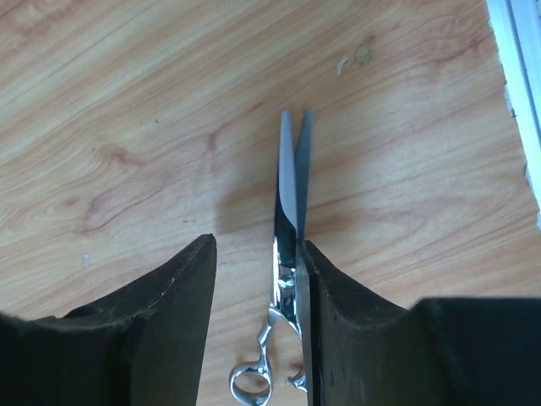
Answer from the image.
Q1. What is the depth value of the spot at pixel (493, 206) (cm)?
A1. 13.7

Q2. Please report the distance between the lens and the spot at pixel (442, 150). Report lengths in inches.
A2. 5.1

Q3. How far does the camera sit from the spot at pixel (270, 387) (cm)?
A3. 19.2

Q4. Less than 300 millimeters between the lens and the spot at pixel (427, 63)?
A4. yes

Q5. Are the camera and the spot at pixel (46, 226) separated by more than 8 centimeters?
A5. yes

